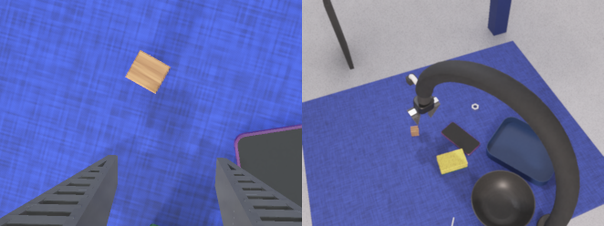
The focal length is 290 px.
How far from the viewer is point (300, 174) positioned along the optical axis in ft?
0.84

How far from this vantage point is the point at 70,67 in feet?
0.89

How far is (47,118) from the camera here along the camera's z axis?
28.0cm

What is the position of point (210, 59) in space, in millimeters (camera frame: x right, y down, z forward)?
(54, -49, 258)

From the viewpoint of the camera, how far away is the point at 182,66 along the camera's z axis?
10.29 inches

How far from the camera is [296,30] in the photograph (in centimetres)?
24.7

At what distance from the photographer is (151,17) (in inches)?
10.14

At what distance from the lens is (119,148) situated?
0.912 feet

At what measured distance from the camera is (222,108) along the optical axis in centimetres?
26.4

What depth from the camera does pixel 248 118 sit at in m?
0.26
